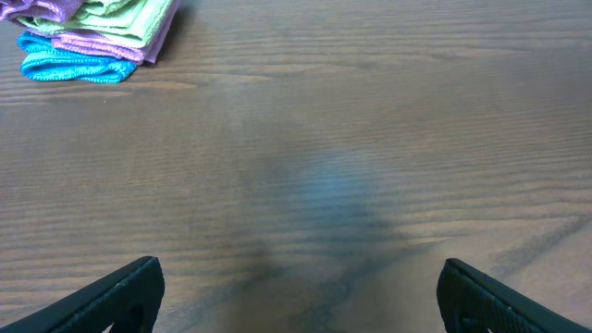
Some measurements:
Would a straight-line move of 400 millimeters from the gripper's fingertips be too short to reach the purple cloth at <58, 14>?
[A] No
[B] Yes
=> A
Can you tell me which way the gripper should slide sideways to line up with the green cloth at <128, 26>?
[A] right
[B] left
=> B
